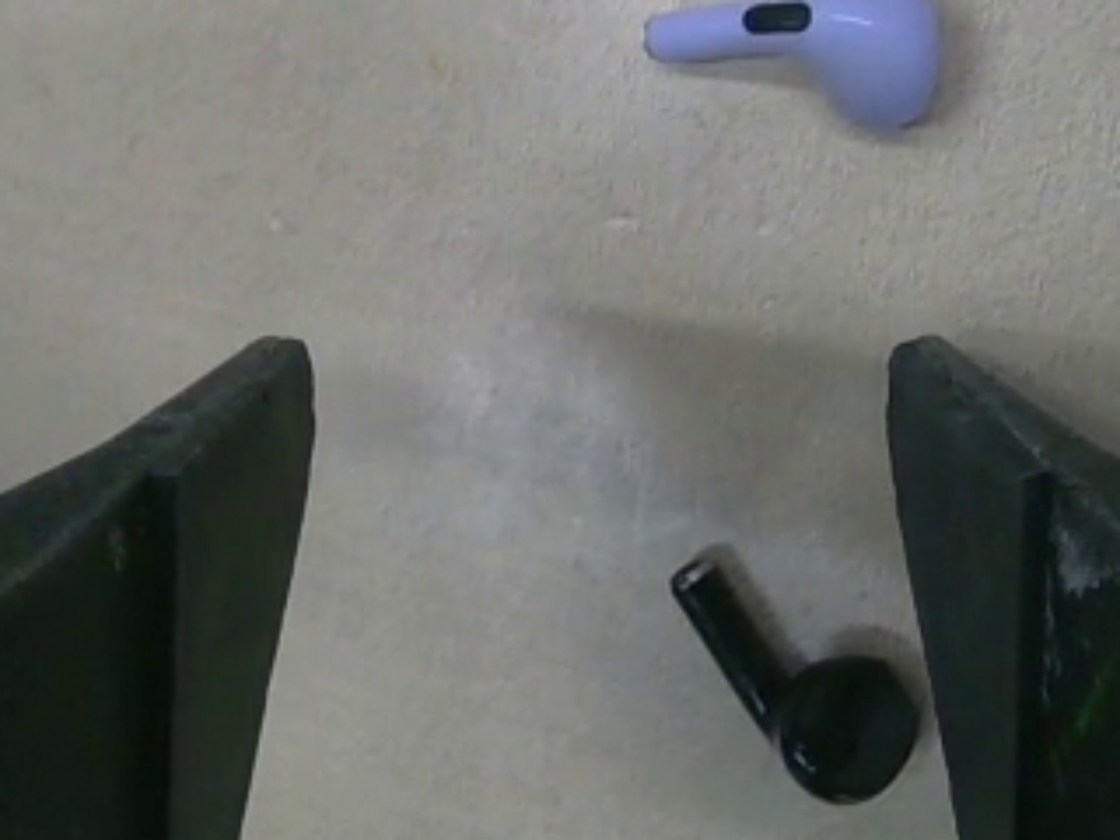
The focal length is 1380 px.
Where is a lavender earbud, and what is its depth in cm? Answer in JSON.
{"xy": [862, 29], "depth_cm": 14.3}
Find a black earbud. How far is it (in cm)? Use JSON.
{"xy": [841, 715], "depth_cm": 15.4}
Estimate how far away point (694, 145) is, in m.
0.160
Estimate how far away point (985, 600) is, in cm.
11.3
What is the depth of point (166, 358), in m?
0.198
